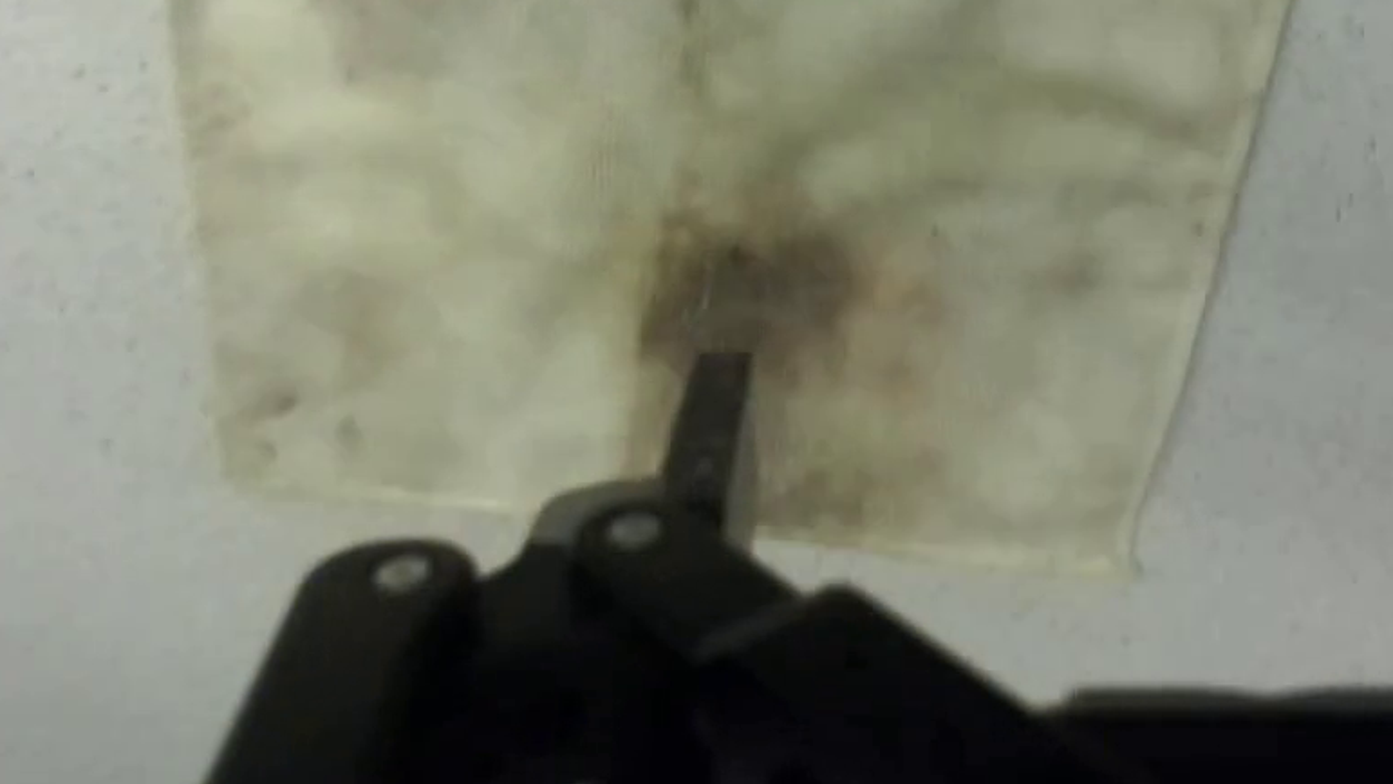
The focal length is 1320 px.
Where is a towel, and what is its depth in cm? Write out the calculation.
Pixel: (770, 8)
Edge pixels: (176, 71), (1271, 71)
Apparent size = 1271 − 176 = 1095 px
Actual size ≈ 29.7 cm
Distance from the camera = focal length × actual size / apparent size = 1320 × 29.7 / 1095 = 35.8 cm
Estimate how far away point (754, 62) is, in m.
0.357
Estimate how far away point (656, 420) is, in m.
0.409
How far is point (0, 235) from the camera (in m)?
0.395
